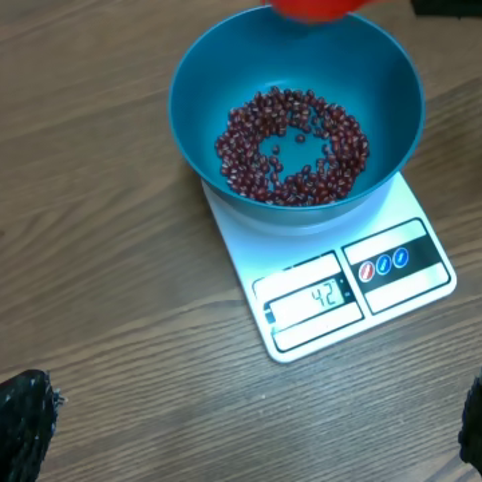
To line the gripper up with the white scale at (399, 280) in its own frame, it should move 10 cm right and 10 cm down.
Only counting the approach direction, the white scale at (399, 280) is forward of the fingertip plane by 21 cm.
